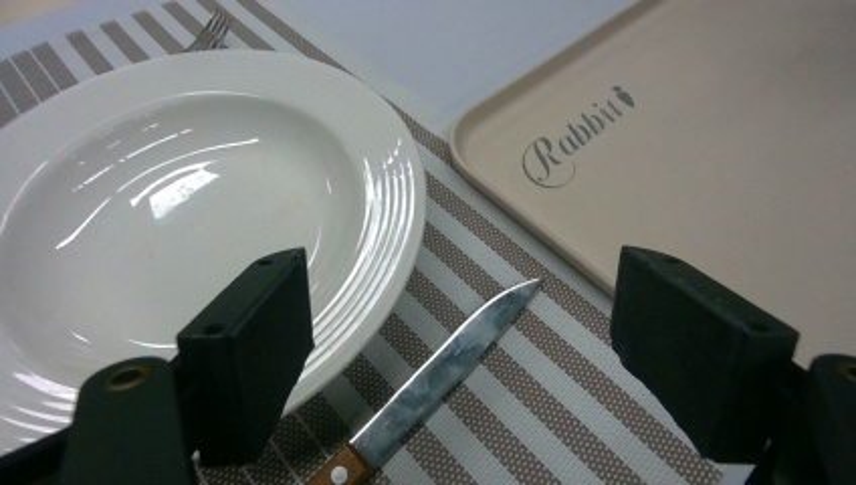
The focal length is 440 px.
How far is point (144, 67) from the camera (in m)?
0.23
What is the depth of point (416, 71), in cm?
29.7
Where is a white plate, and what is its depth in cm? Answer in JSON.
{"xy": [212, 158], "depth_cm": 23.7}
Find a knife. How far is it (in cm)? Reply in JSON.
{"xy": [366, 451], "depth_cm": 16.3}
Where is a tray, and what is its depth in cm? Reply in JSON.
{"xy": [667, 144], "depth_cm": 25.2}
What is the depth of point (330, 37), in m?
0.32
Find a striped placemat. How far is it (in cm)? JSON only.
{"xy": [552, 419], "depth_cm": 17.2}
